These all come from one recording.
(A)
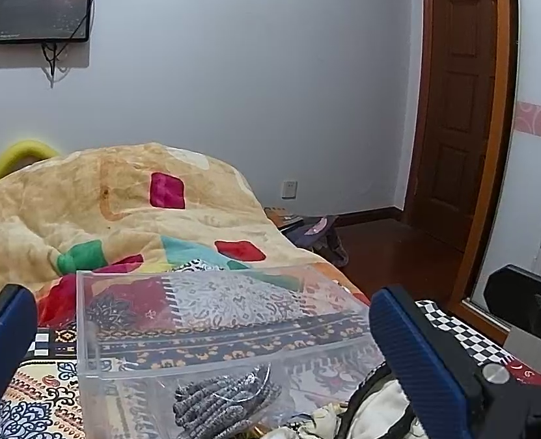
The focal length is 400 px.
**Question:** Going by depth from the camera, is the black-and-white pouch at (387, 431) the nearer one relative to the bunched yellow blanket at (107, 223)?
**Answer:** yes

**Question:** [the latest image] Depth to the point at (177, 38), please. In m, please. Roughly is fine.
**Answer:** 1.56 metres

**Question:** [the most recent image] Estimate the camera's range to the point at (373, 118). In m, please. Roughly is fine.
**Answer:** 2.27 metres

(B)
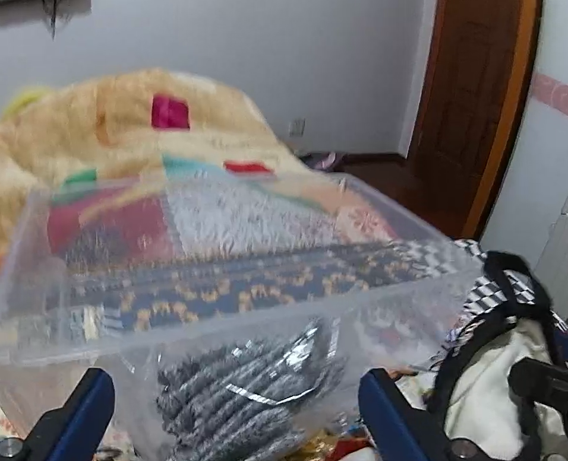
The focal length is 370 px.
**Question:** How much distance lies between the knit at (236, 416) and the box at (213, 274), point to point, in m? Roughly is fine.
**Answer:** 0.18 metres

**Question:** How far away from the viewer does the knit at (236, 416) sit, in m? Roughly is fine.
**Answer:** 0.10 metres

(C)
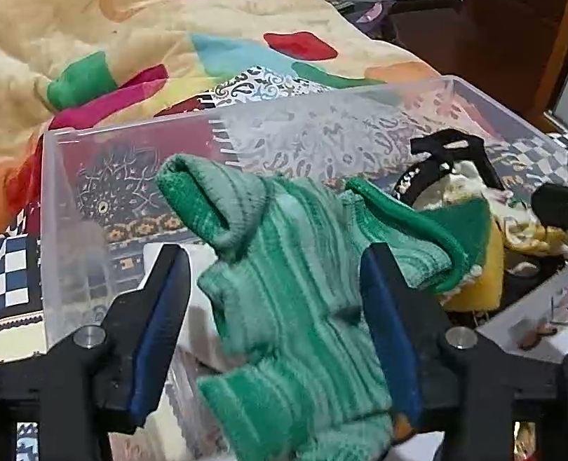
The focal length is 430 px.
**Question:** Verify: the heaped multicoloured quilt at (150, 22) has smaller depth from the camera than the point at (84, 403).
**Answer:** no

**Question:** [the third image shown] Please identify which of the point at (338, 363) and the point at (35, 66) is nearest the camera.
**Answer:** the point at (338, 363)

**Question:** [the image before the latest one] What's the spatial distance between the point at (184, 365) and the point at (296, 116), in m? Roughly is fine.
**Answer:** 1.89 metres

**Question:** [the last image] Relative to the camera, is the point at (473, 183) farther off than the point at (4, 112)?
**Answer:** no

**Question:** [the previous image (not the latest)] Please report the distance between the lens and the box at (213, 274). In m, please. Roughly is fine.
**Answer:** 0.28 metres

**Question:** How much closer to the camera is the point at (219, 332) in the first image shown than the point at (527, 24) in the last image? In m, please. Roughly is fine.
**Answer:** 1.25 metres

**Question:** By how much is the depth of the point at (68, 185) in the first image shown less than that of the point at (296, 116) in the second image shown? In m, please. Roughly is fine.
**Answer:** 1.10 metres

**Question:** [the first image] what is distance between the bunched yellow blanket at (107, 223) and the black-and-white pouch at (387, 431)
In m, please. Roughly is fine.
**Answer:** 0.70 metres

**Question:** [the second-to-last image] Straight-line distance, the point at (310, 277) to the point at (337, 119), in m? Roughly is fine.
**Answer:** 1.90 metres

